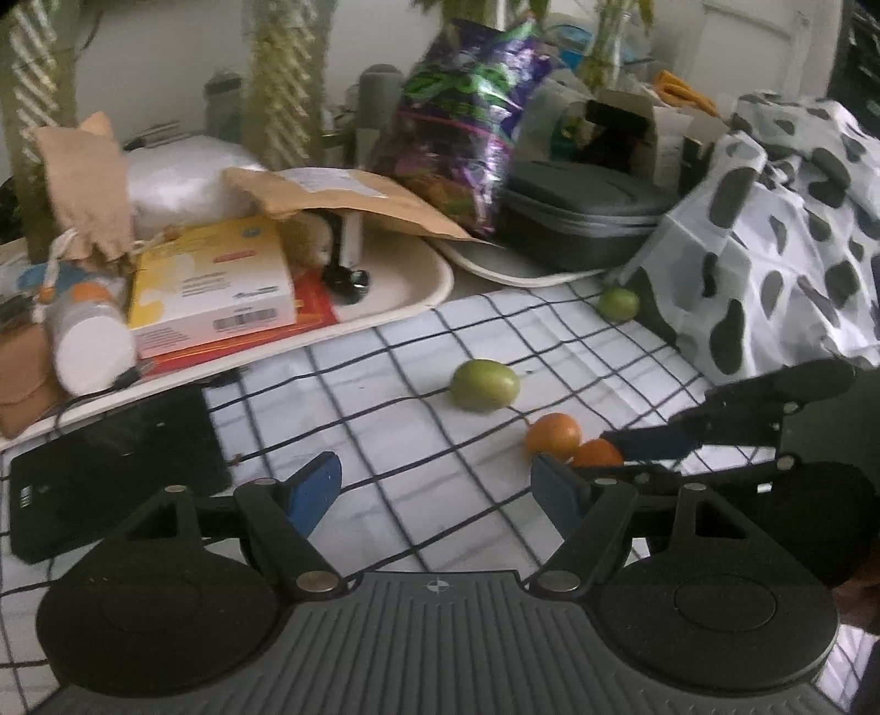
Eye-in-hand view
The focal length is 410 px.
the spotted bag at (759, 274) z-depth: 27.5 cm
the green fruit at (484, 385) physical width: 4.0 cm
